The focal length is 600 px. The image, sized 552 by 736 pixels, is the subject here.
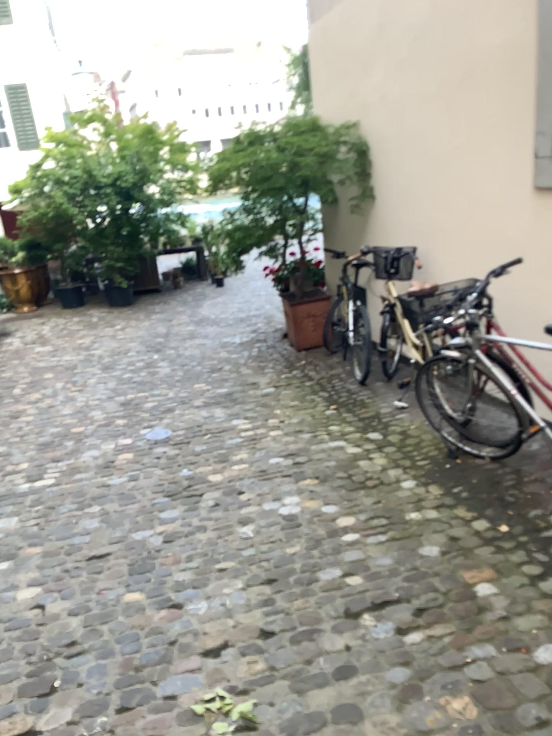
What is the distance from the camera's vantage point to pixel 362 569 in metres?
2.56

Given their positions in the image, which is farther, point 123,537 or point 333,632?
point 123,537

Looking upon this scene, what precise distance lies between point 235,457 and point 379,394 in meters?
1.51

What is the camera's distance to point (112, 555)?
286 centimetres

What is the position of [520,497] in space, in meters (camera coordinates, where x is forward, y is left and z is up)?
(2.99, -1.22, -0.68)

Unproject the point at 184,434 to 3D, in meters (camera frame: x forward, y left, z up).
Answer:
(4.37, 0.66, -0.54)

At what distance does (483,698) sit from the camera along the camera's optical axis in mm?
1841

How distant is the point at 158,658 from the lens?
2146 mm

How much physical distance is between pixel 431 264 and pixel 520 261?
1114mm

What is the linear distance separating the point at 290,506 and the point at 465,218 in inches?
88.5

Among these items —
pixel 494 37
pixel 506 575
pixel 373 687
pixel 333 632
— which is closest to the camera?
pixel 373 687

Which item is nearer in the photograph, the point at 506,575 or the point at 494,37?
the point at 506,575

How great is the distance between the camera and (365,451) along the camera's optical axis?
12.5ft

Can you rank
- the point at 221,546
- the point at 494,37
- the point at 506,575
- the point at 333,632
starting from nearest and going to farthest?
the point at 333,632 → the point at 506,575 → the point at 221,546 → the point at 494,37

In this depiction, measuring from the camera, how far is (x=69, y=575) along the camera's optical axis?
8.94 feet

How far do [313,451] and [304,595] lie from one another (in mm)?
1505

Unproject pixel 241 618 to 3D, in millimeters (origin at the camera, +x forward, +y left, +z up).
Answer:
(2322, 128, -995)

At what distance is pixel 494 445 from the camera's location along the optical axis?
3.54 metres

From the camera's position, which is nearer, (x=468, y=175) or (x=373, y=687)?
(x=373, y=687)

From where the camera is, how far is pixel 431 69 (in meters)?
4.12

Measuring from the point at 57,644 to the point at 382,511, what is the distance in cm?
159

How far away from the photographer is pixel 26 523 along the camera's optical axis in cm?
326

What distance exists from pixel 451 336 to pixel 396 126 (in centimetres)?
229
